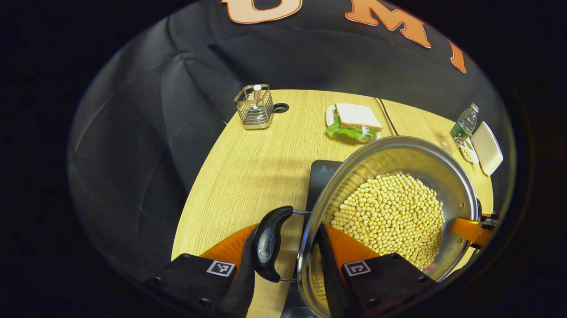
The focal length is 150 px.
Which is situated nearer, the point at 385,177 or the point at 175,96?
the point at 385,177

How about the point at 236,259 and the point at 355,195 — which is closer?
the point at 236,259

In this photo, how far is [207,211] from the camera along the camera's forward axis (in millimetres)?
260

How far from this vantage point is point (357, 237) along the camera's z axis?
0.456ft

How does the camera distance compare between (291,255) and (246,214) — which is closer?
(291,255)

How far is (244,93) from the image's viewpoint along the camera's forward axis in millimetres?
365

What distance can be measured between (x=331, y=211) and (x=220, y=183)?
0.240m

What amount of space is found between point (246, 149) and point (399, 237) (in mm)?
362

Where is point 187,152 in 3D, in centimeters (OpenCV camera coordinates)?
(-44.7, -3.7, 58.6)

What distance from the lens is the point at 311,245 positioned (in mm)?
100

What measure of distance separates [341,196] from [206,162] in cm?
32.4

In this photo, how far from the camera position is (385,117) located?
0.383 m

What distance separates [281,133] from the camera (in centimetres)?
37.5

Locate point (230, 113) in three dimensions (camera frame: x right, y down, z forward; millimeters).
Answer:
(-278, -276, 719)

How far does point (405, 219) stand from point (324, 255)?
149 mm

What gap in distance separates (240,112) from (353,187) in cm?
32.3

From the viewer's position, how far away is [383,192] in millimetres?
169

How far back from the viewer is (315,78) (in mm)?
495

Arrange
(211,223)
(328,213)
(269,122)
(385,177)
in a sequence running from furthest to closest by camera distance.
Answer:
(269,122) > (211,223) > (385,177) > (328,213)

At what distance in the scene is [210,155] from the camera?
35.6cm

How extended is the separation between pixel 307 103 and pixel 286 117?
0.346 ft

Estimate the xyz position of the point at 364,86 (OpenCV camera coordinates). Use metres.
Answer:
(0.311, -0.327, 0.456)

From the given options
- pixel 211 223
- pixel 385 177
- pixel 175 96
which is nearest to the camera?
pixel 385 177
